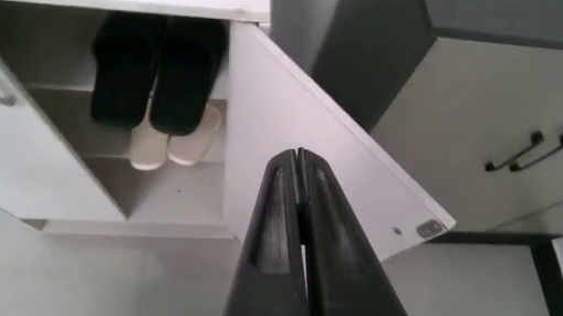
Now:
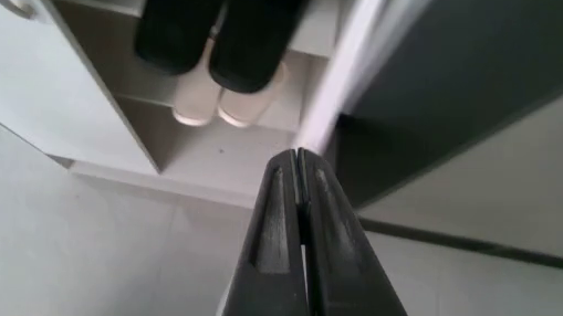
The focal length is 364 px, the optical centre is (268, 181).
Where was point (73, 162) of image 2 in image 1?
[46, 223]
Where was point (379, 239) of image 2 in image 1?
hidden
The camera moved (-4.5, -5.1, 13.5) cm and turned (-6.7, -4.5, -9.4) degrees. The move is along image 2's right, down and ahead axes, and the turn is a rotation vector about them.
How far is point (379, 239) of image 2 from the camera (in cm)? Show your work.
Same point in image 1: hidden, so can't triangulate
Depth by eye: about 105.0 cm
